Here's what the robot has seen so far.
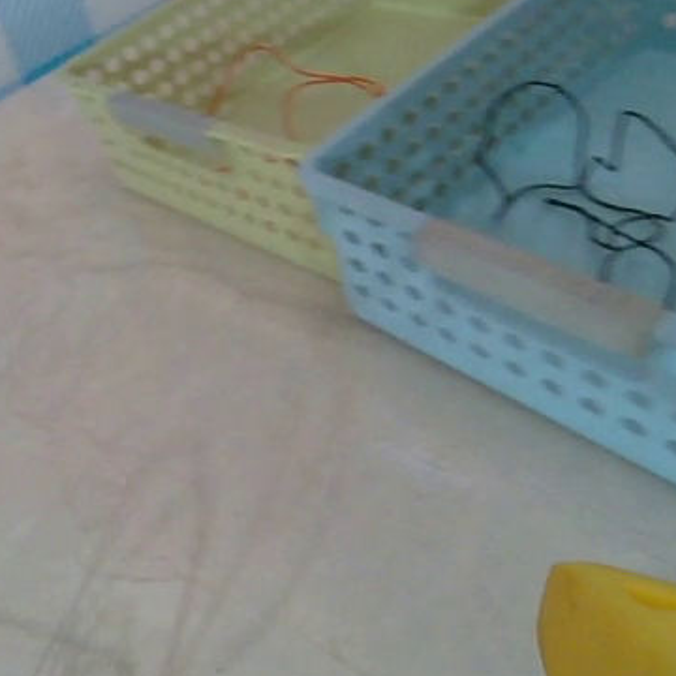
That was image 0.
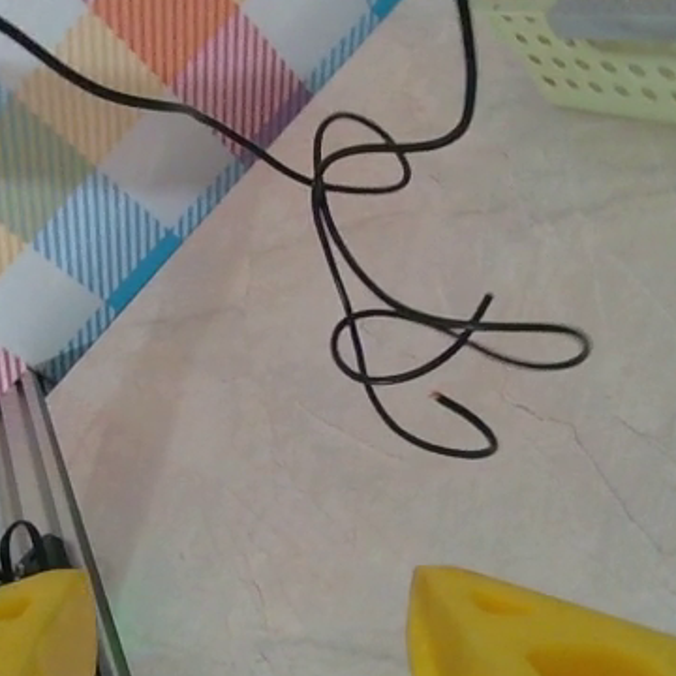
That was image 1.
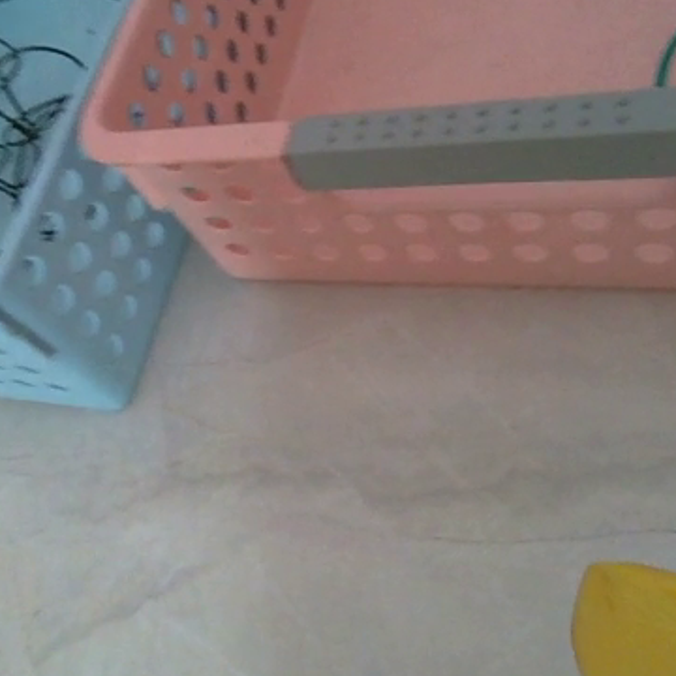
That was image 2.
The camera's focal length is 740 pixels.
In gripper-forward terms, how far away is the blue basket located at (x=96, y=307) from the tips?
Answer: 14.1 centimetres.
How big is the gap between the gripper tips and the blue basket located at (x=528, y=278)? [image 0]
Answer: 15.8 centimetres.
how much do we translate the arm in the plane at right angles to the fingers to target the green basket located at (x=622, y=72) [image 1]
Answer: 16.8 centimetres to the right, 3.1 centimetres up.
